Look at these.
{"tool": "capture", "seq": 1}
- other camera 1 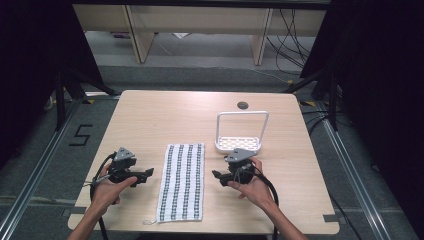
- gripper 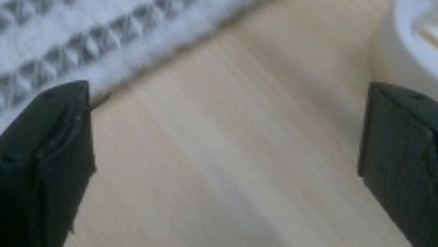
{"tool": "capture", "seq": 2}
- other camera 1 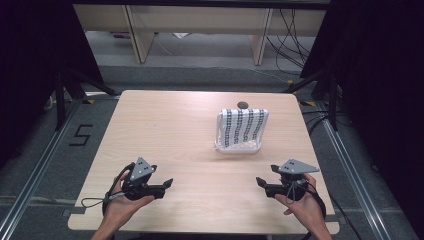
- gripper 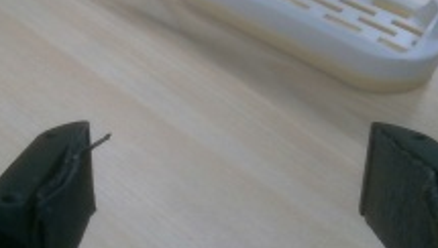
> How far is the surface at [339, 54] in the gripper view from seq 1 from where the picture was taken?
about 18.5 centimetres
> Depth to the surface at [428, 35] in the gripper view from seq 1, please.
about 17.4 centimetres
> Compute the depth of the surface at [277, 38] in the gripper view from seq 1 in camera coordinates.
about 18.6 centimetres
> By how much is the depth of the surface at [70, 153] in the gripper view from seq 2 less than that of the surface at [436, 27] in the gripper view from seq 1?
9.4 centimetres
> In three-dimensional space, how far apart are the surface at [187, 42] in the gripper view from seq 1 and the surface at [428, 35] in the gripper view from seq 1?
about 9.3 centimetres
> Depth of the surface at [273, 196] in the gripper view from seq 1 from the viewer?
about 15.3 centimetres
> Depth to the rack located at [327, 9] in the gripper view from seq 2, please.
about 25.5 centimetres
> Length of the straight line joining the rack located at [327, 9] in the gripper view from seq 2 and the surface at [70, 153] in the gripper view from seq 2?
about 20.6 centimetres
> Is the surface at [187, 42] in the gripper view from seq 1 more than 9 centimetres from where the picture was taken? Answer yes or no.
yes
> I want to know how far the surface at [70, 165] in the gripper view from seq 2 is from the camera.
about 8.1 centimetres
